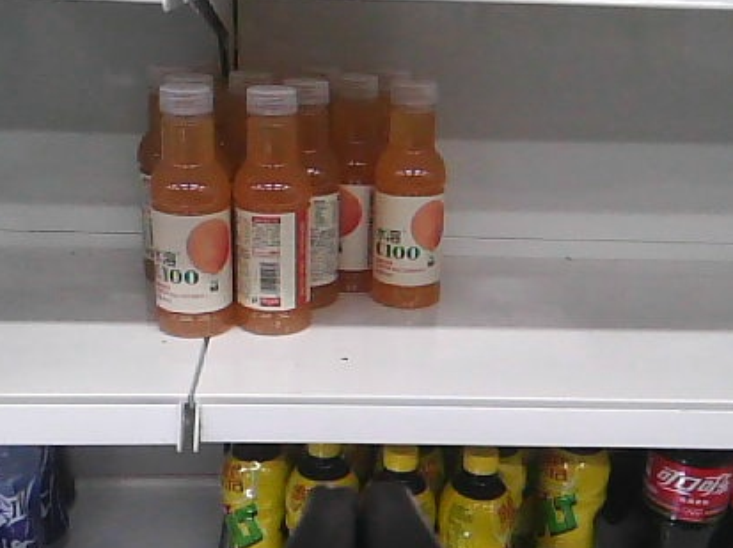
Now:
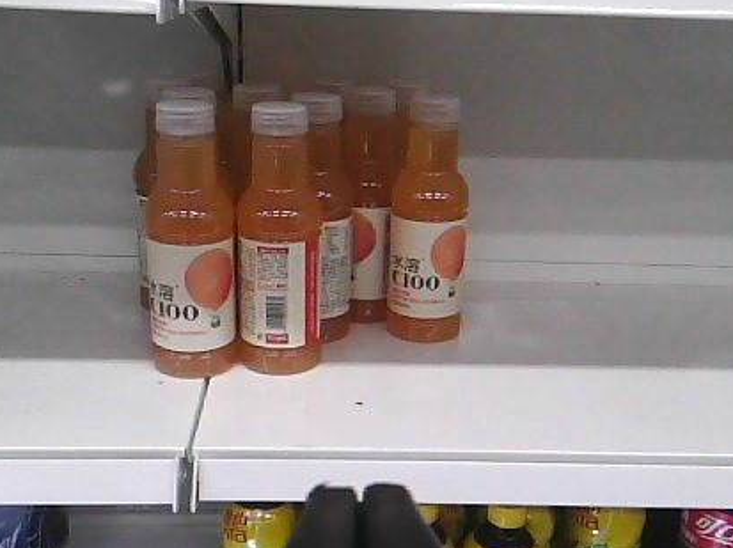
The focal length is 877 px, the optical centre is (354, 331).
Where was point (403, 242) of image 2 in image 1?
[386, 215]
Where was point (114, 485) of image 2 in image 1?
[124, 428]
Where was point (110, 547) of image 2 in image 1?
[116, 507]
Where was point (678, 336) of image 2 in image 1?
[640, 302]
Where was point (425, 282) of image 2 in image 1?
[406, 252]
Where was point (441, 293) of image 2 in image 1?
[421, 262]
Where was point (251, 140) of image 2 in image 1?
[246, 121]
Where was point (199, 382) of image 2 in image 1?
[200, 341]
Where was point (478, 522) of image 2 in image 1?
[455, 472]
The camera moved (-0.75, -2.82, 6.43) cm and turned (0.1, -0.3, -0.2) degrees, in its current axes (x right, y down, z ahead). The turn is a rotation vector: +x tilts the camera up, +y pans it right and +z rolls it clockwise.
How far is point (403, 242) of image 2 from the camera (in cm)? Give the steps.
Same point in image 1: (386, 215)
Lens distortion: small
With the camera's turn undone = (386, 215) rotated by (-0.1, 0.3, 0.2) degrees = (391, 217)
Parallax in y = 217 − 242 = -25 px
Pixels from centre = 217 − 331 = -114 px
Depth = (focal length × move down − pixels from centre × move ahead) / parallax = (877 × (-2.82) − (-114) × 6.43) / (-25) = (-2473.14 − (-733.02)) / (-25) = -1740.12 / (-25) = 69.6 cm
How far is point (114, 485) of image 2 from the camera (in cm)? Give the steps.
Same point in image 1: (124, 428)
Lens distortion: small
With the camera's turn undone = (124, 428) rotated by (-0.1, 0.3, 0.2) degrees = (129, 429)
Parallax in y = 429 − 485 = -56 px
Pixels from centre = 429 − 331 = 98 px
Depth = (focal length × move down − pixels from centre × move ahead) / parallax = (877 × (-2.82) − 98 × 6.43) / (-56) = (-2473.14 − 630.14) / (-56) = -3103.28 / (-56) = 55.4 cm
